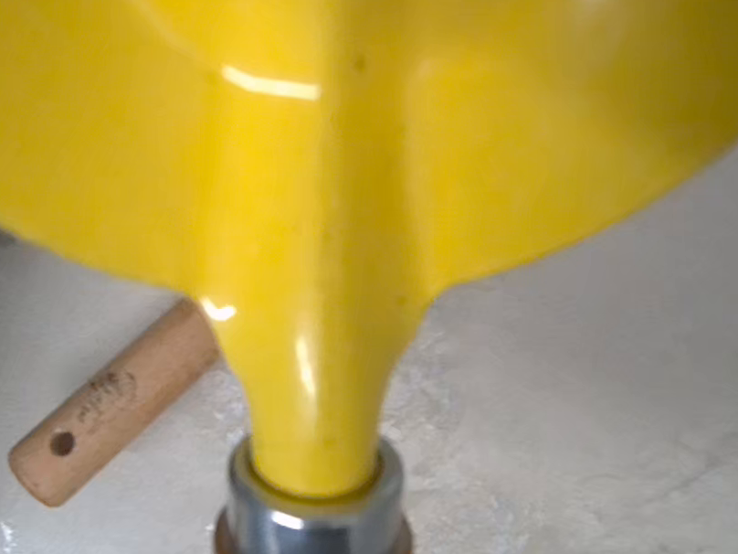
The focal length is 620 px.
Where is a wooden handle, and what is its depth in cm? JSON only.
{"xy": [121, 400], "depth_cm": 18.5}
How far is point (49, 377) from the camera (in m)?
0.21
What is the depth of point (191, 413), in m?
0.21
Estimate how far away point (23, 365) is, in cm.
21.5
